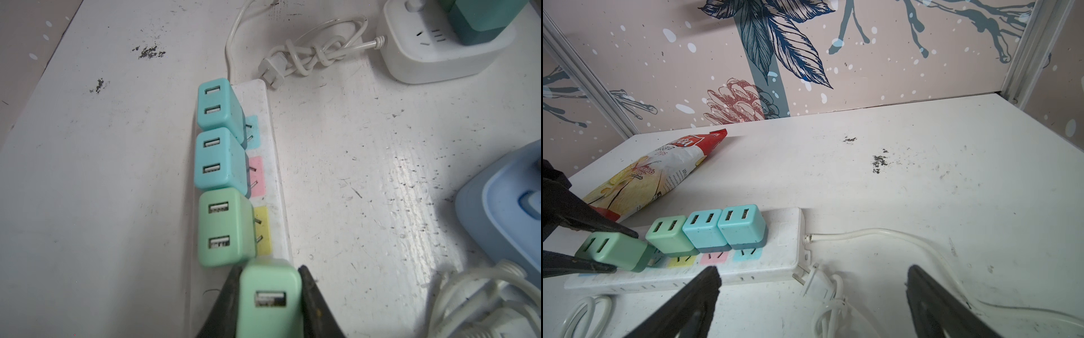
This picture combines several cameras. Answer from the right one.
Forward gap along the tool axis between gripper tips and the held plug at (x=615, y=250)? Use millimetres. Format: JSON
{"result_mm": 68}
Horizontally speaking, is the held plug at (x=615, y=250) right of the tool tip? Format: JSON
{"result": false}
